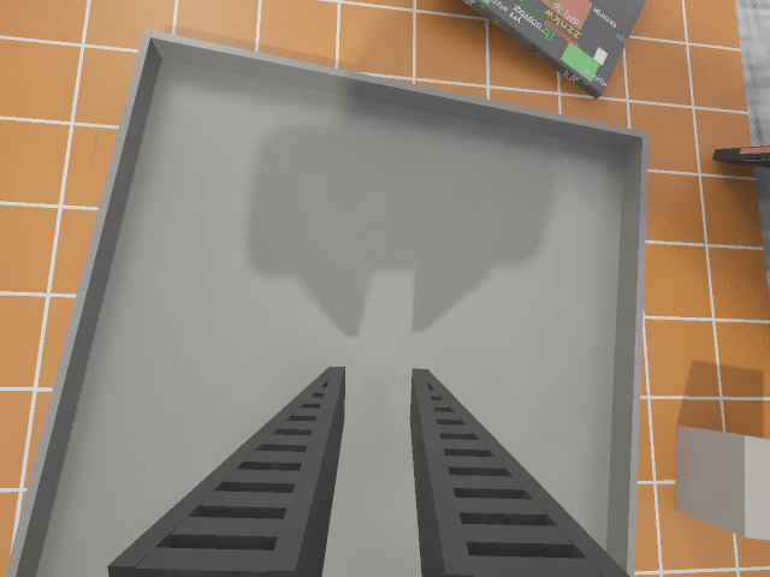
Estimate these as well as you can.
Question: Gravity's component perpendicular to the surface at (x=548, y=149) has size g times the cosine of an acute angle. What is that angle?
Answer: 0°

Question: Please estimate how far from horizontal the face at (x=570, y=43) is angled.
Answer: 9°

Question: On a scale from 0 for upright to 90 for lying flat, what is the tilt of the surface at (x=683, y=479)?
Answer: 0°

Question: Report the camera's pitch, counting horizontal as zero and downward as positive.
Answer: 78°

